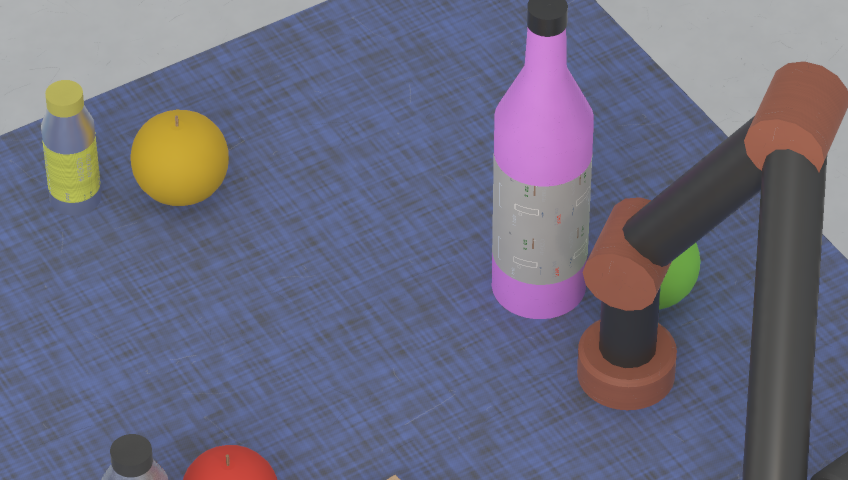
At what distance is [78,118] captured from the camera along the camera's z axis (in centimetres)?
271.1

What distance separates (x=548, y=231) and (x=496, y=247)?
0.062 m

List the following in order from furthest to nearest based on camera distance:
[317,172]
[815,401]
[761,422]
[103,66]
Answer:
[103,66] > [317,172] > [815,401] > [761,422]

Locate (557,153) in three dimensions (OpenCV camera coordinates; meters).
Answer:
(0.101, -0.065, 2.562)

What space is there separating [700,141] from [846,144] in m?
1.078

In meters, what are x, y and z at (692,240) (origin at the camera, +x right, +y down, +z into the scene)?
(0.198, 0.000, 2.493)

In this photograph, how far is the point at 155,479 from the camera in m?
2.448

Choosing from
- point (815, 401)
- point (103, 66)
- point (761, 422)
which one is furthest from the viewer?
point (103, 66)

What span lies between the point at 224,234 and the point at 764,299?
1.848 ft

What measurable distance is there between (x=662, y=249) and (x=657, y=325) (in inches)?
4.47

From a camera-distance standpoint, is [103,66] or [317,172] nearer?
[317,172]

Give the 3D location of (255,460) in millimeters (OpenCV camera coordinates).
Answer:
(-125, 163, 2512)

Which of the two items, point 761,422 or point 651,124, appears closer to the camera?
point 761,422

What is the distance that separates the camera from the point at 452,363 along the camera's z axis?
2662 mm

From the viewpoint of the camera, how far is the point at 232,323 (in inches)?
105.99

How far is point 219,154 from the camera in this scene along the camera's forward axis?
2.748 meters

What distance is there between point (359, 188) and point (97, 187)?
21.5 cm

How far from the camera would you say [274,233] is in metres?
2.761

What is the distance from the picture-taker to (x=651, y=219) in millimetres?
2496

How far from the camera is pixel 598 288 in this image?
8.348 feet

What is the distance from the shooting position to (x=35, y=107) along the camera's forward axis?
12.883ft

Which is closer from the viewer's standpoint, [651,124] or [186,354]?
[186,354]

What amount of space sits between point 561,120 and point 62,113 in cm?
41.9
